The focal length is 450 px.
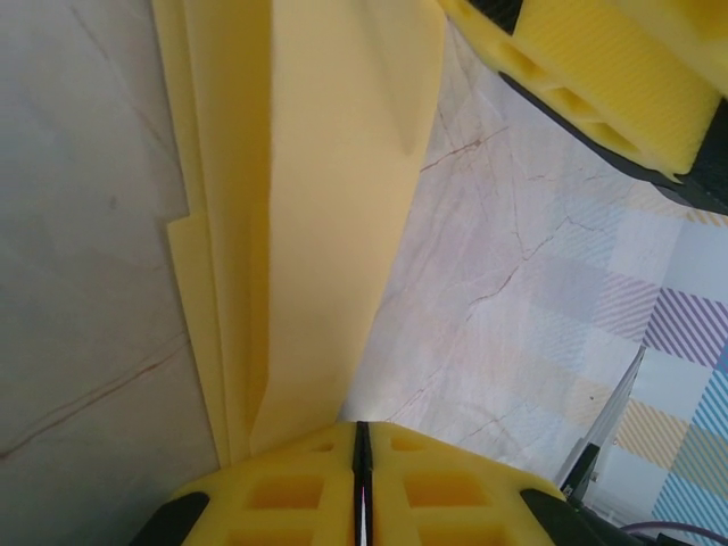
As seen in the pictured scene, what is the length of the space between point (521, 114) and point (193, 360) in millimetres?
96

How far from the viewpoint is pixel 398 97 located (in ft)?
0.236

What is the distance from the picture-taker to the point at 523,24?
66mm

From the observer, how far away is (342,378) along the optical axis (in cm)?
8.6

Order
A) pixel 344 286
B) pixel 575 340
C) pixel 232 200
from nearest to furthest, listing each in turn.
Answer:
pixel 232 200, pixel 344 286, pixel 575 340

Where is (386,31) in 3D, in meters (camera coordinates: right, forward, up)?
(0.004, 0.065, 0.036)

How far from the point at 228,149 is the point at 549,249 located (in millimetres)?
136

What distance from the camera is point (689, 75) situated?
68 millimetres

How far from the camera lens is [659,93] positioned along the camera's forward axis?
70 mm

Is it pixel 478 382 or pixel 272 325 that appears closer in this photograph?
pixel 272 325

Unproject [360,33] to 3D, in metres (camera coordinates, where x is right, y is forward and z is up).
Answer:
(0.000, 0.062, 0.034)

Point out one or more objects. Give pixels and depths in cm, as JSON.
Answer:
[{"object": "paper", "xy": [319, 205], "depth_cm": 6.6}]

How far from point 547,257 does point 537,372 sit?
6.6 centimetres

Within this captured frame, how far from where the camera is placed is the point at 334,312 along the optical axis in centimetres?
7.8

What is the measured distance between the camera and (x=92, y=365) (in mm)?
50

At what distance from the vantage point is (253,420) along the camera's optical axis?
7.1 cm

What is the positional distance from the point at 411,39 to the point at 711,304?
0.620 m

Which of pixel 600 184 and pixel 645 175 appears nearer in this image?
pixel 645 175
